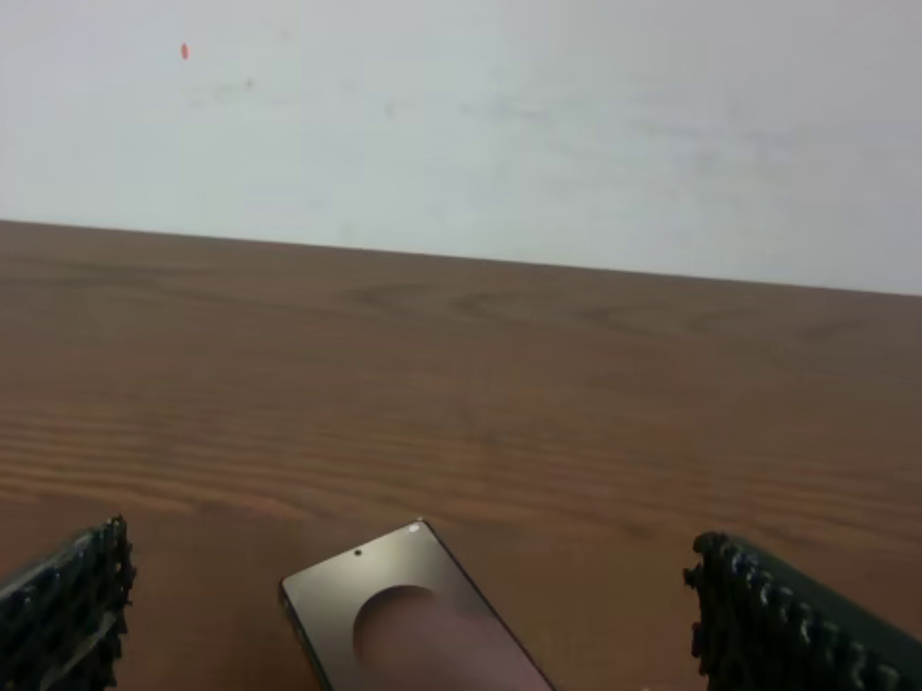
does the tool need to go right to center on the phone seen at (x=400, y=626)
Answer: no
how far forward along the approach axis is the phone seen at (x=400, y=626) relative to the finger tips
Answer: The forward distance from the fingertips along the tool axis to the phone seen at (x=400, y=626) is 11.7 centimetres.
